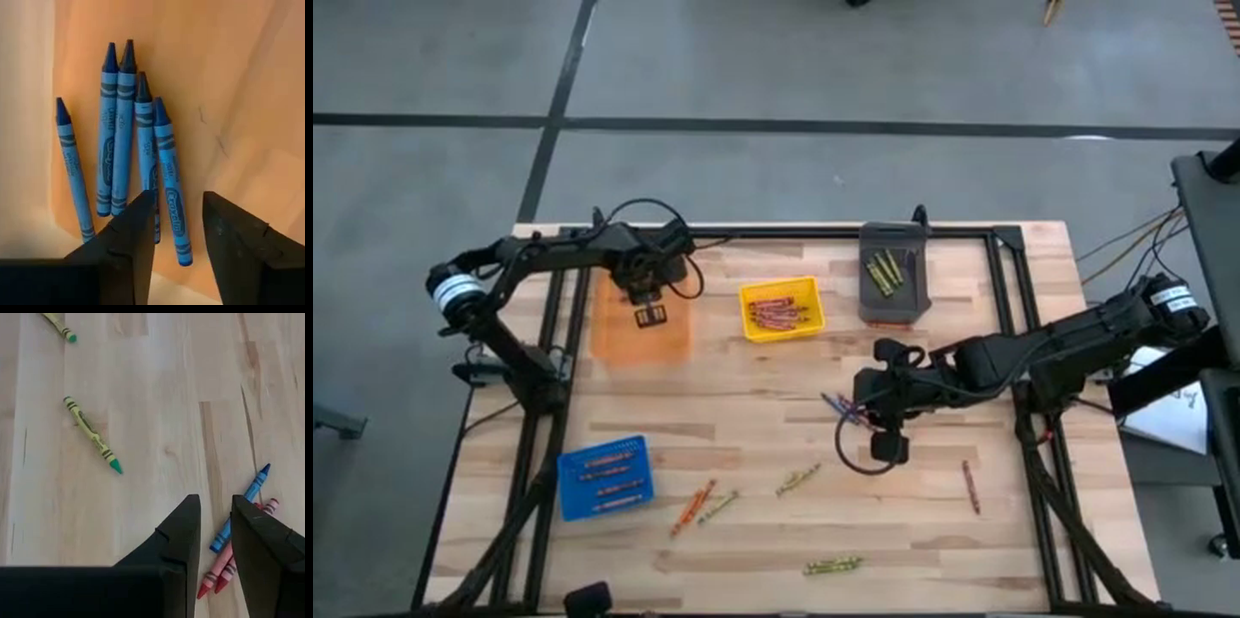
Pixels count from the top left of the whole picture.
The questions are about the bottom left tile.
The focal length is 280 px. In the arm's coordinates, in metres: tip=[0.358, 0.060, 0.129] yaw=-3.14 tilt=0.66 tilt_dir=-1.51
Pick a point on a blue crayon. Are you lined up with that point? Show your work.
Blue crayon: at (253, 488)
Where the gripper would land, going straight down: (212, 530)
Offset right in the image: about 0.036 m
Offset up in the image: about 0.035 m
Image right, in the arm's axes = (cos(yaw), sin(yaw)) = (cos(-3.14), sin(-3.14)) = (-1.000, -0.002)
Image up, in the arm's axes = (-sin(yaw), cos(yaw)) = (0.002, -1.000)
Move = offset right * image right + offset up * image up = 0.036 * (-1.000, -0.002) + 0.035 * (0.002, -1.000) = (-0.036, -0.035) m
New position = tip + move = (0.358, 0.060) + (-0.036, -0.035) = (0.322, 0.025) m
Distance to move = sqrt((-0.036)^2 + (-0.035)^2) = 0.050 m
Lined up (within 0.02 m)? 0.050 >= 0.02, so no
